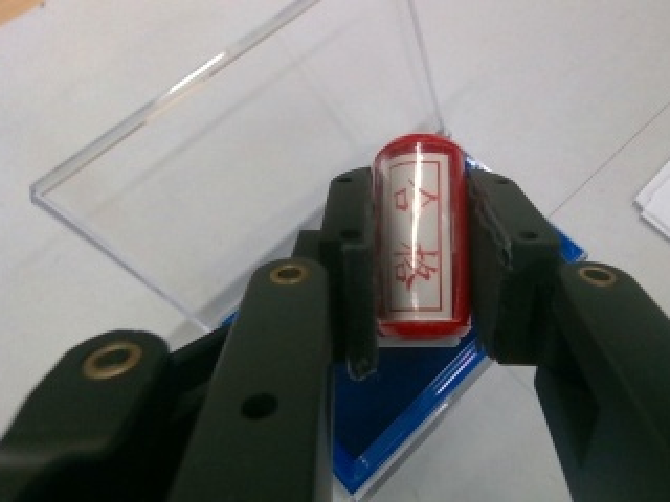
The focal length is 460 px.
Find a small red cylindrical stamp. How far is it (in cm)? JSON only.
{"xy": [419, 191], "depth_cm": 10.4}
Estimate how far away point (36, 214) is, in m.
0.22
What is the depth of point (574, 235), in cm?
20.9
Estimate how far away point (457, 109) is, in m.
0.24
